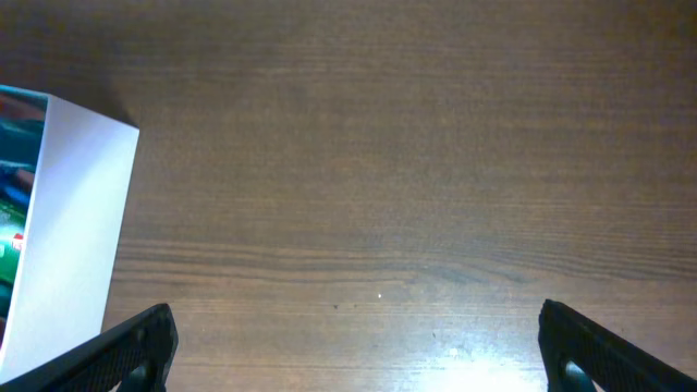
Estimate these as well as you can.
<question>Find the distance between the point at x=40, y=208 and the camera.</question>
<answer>0.210 m</answer>
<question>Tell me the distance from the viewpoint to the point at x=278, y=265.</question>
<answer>0.297 m</answer>
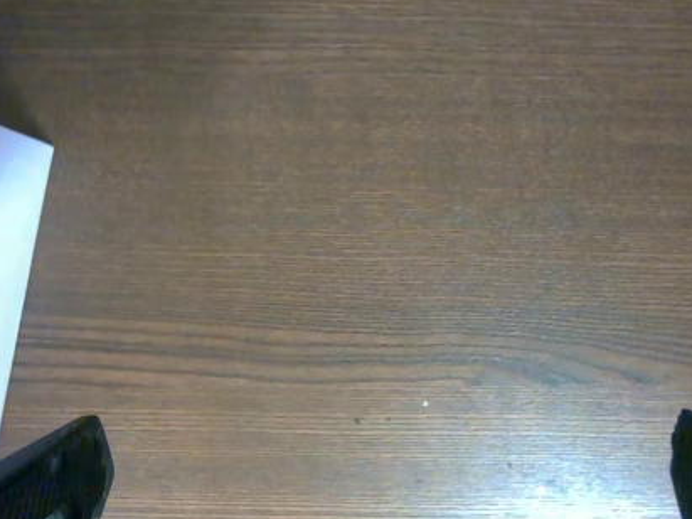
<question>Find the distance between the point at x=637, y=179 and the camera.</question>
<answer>0.296 m</answer>
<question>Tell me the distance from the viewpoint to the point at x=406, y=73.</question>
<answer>0.301 m</answer>
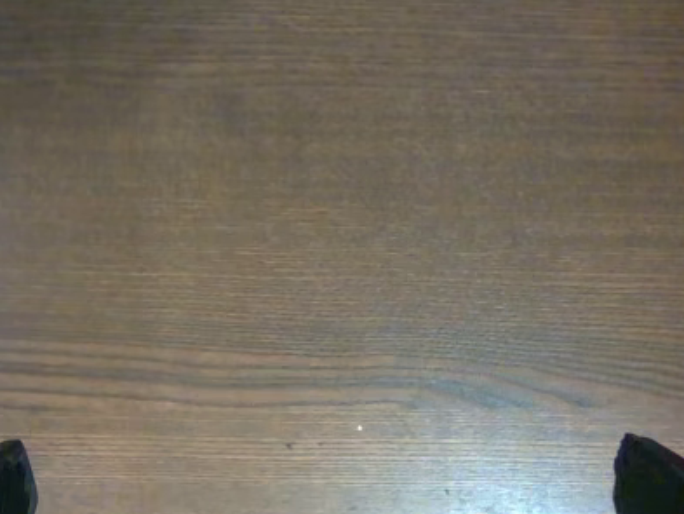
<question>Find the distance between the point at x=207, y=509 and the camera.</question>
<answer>0.289 m</answer>
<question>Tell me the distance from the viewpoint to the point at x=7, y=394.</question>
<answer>0.283 m</answer>
